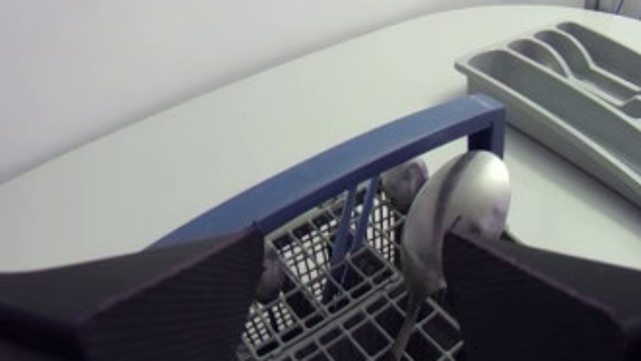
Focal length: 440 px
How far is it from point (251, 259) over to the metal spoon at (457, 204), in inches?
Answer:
About 3.8 in
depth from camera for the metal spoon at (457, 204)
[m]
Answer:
About 0.166 m
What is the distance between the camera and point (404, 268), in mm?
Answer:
About 181 mm
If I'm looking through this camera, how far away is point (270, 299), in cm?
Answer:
About 22.7 cm
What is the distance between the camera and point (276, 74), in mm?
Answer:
About 674 mm
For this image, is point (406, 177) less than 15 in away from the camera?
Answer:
Yes
